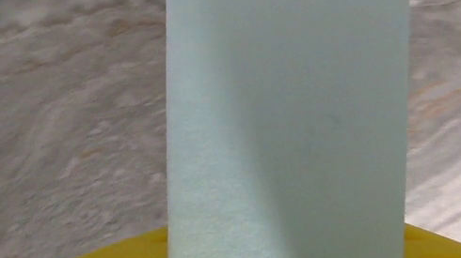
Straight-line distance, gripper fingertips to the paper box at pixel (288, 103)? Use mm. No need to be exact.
About 46 millimeters from the paper box.

